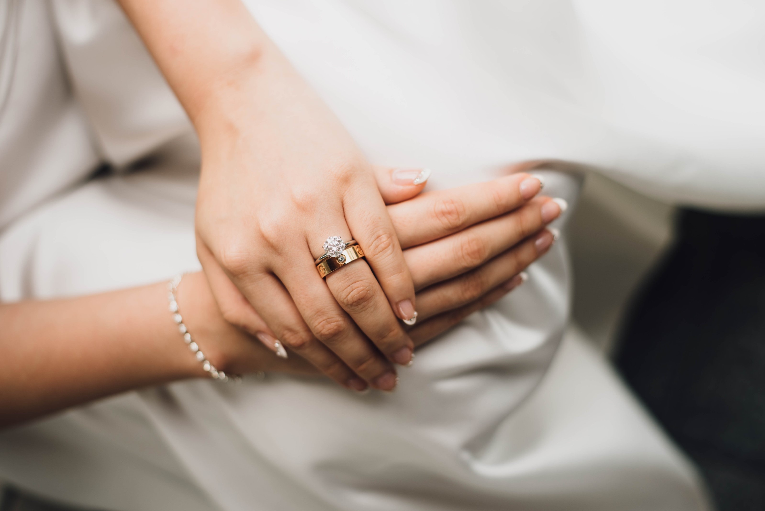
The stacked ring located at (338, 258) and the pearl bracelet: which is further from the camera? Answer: the pearl bracelet
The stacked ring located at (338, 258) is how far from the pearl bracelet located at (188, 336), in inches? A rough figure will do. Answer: approximately 4 inches
